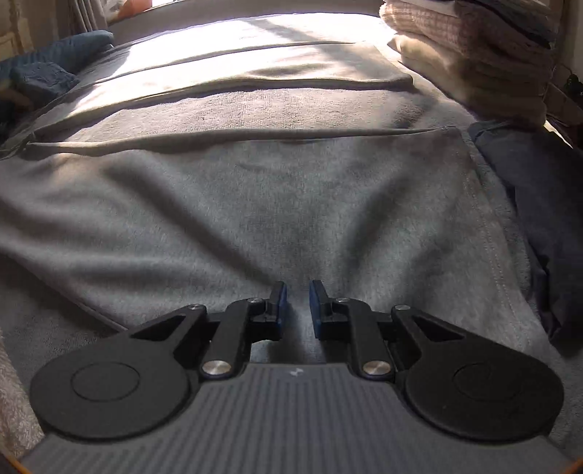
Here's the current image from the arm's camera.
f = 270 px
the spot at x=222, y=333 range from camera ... 3.0 inches
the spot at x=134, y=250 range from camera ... 5.6 inches
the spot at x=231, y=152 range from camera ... 7.5 inches
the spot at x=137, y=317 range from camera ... 4.7 inches
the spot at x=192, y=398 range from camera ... 1.8 inches
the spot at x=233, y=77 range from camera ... 11.0 inches
